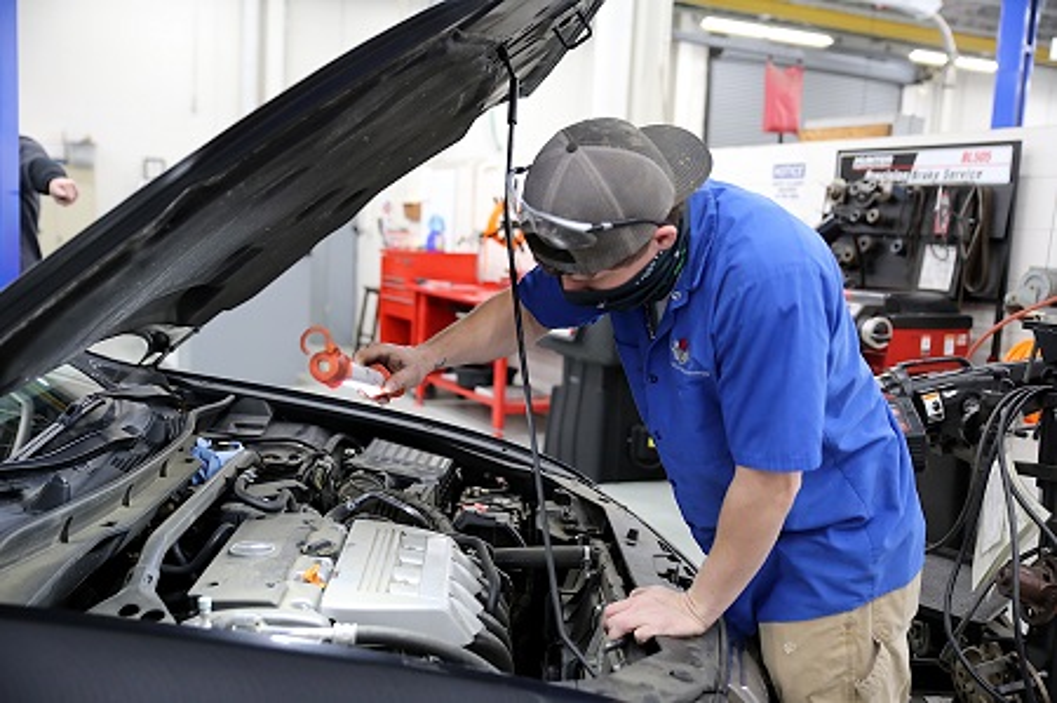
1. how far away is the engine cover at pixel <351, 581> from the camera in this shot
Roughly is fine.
Maybe 6 ft.
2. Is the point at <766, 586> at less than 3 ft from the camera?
no
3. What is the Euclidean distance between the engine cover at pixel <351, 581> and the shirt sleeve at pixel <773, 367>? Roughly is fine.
Straight line: 2 ft.
